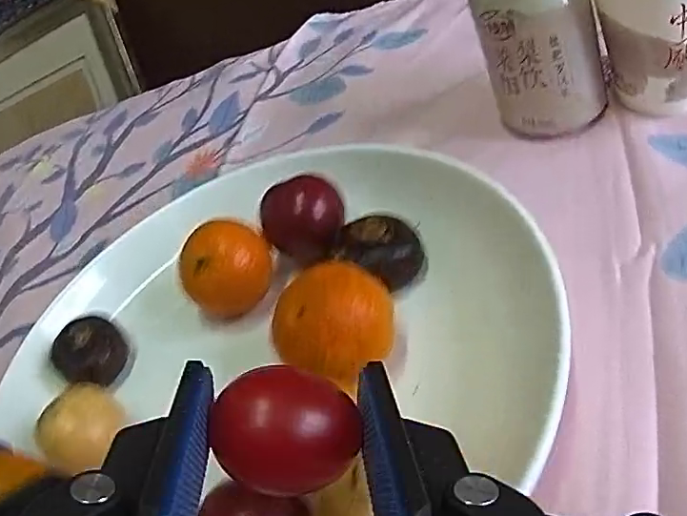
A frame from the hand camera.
Input: The orange seen at (227, 258) would fall on which page of a book spread, left or right, if the image is printed as-is?
Output: left
Input: A curtain drawn sideways across the camera's view hides the orange seen at (227, 258) sooner than the dark fruit seen at (380, 240). Was it drawn from the right or left?
Output: left
Input: To blur out the part of the plate seen at (481, 353) for privacy, which half of the image should I blur, left or right?
Output: right
